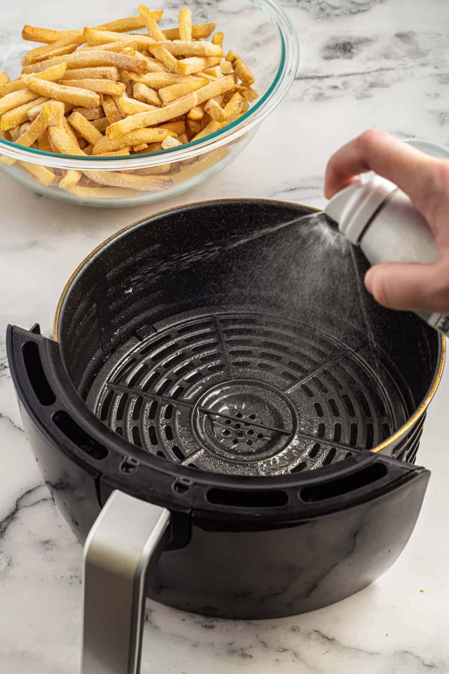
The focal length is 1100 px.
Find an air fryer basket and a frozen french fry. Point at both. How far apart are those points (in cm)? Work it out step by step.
Air fryer basket: pixel (243, 343), depth ≈ 64.5 cm
Frozen french fry: pixel (92, 61), depth ≈ 70.0 cm
Difference in the image plane ≈ 20.2 cm
Depth difference = 70.0 − 64.5 = 5.5 cm
Total distance = √(difference in the image plane² + depth difference²) = √(20.2² + 5.5²) = 20.9 cm
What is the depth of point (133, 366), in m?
0.629
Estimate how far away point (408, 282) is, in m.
0.446
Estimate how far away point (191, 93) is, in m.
0.684
